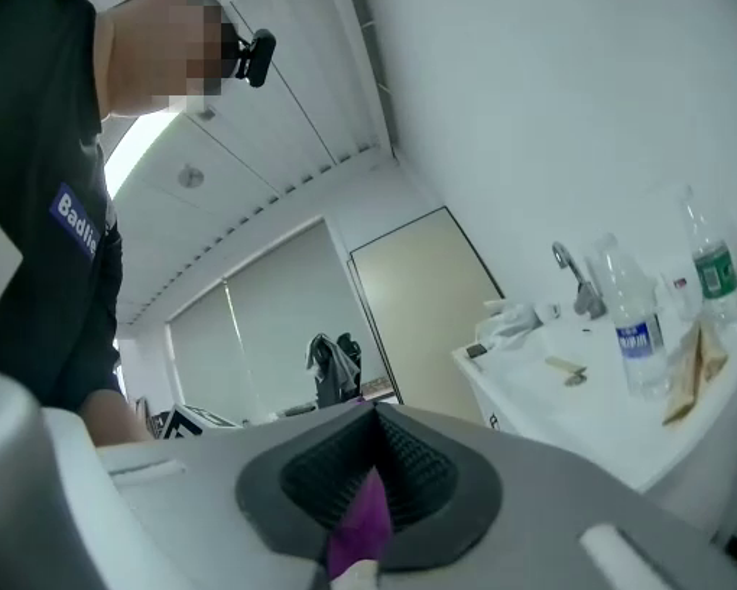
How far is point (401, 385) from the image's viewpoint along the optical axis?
1.499 metres

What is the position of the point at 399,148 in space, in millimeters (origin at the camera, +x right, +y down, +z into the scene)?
(333, -1660, 2170)

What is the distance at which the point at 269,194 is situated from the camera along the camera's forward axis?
237.3 centimetres

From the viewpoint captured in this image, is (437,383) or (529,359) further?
(437,383)

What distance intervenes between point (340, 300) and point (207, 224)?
75.46 inches

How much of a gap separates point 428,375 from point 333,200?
84.19 inches

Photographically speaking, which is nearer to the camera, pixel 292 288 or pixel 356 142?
pixel 356 142

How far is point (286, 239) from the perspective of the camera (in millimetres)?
2735

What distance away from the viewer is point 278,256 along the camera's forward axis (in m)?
2.781

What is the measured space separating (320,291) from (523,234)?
2.155 meters

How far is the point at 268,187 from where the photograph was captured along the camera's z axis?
2260mm

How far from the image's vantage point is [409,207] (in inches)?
86.47

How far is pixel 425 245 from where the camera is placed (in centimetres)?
170.3

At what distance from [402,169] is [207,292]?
335.5 centimetres

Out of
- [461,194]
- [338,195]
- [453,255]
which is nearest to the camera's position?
[461,194]

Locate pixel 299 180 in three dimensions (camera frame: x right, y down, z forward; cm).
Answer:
(-82.8, -136.4, 237.5)

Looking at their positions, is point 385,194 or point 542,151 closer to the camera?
point 542,151

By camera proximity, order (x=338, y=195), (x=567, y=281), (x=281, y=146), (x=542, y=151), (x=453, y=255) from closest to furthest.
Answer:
(x=542, y=151) → (x=567, y=281) → (x=453, y=255) → (x=281, y=146) → (x=338, y=195)

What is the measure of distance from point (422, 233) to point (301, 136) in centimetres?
152.3

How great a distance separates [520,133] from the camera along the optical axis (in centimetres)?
56.0

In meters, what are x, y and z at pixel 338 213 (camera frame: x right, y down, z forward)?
(-0.347, -0.942, 2.421)

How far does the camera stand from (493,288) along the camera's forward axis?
1.431 metres

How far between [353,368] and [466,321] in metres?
0.861
